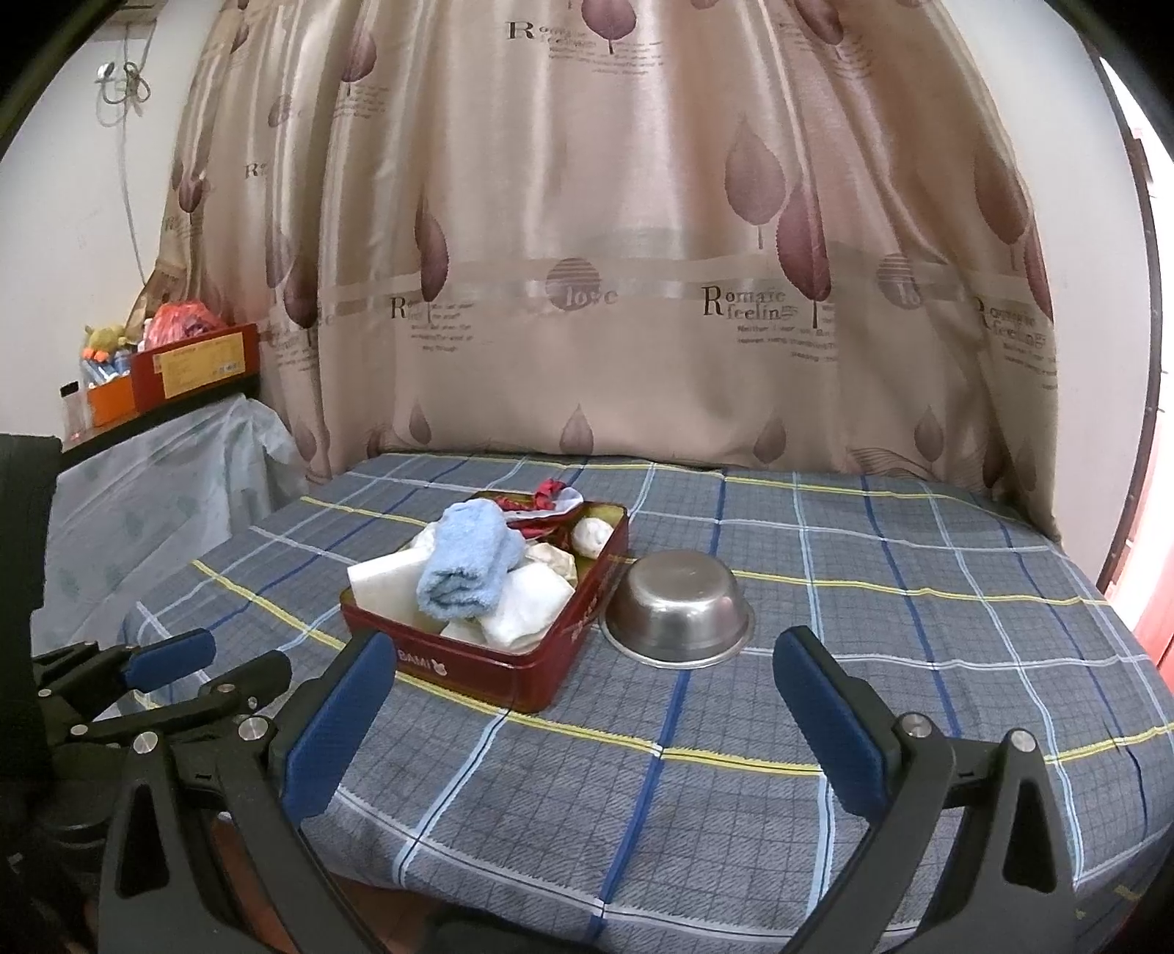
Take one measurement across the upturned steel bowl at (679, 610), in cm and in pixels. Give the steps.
Physical span ≈ 11.9 cm
Opposite edges: (604, 609), (751, 609)
Span in the image = 751 - 604 = 147 px
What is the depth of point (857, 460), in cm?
58.3
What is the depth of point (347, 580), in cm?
41.7
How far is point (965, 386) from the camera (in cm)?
47.6
